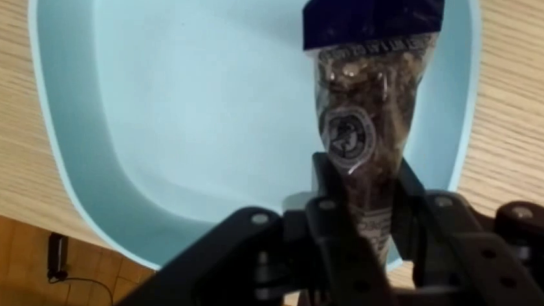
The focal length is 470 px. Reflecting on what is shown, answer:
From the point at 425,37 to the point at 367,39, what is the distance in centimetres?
1.7

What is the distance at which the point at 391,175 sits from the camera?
0.15 m

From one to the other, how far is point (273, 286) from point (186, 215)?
0.15m

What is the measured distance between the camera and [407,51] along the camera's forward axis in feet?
0.45

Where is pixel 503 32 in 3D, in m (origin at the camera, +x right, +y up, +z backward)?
(0.102, 0.053, -0.208)

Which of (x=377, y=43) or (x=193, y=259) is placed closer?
(x=193, y=259)

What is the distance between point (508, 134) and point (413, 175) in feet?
0.36

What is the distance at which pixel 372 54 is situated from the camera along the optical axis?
5.39 inches

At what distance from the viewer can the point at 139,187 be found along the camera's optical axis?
257mm

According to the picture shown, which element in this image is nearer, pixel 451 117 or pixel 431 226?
pixel 431 226

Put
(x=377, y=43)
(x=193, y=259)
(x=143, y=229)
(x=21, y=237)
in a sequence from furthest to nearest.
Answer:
(x=21, y=237)
(x=143, y=229)
(x=377, y=43)
(x=193, y=259)

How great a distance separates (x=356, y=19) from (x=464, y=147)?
0.311 ft

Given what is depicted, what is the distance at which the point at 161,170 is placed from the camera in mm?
253

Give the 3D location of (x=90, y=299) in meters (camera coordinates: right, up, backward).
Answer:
(-0.509, -0.410, -1.345)

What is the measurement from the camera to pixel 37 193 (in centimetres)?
27.2

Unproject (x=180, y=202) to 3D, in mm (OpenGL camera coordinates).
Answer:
(-50, -27, -260)

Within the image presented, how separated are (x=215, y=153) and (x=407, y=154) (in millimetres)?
98

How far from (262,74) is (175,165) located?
0.07 metres

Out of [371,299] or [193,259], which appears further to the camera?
[193,259]

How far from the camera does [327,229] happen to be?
0.12 meters

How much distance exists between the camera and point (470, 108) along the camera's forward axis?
0.19 meters

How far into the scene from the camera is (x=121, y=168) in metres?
0.25

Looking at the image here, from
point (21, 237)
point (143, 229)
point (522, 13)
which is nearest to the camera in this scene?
point (522, 13)
